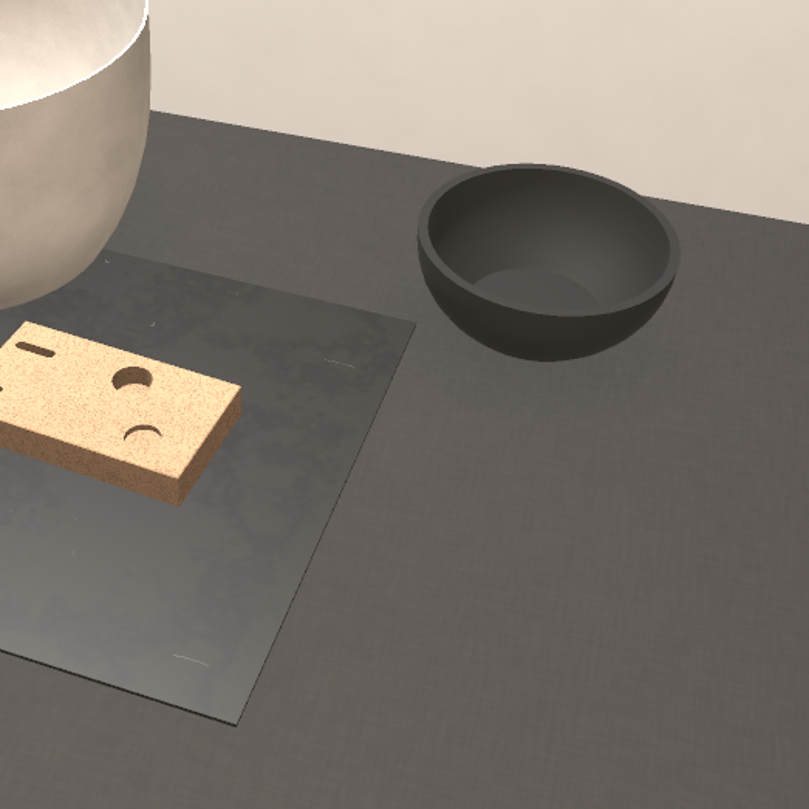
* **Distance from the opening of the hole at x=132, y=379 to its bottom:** 1.1 cm
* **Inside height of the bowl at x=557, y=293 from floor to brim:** 4.8 cm
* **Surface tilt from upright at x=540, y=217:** 27 degrees
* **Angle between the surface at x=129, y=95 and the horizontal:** 88 degrees
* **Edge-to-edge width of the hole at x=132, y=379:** 1.9 cm
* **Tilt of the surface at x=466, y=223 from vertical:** 24 degrees
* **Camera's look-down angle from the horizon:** 43 degrees
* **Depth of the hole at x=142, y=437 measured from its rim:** 0.3 cm
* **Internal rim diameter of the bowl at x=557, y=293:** 11.7 cm
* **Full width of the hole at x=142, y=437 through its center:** 1.7 cm
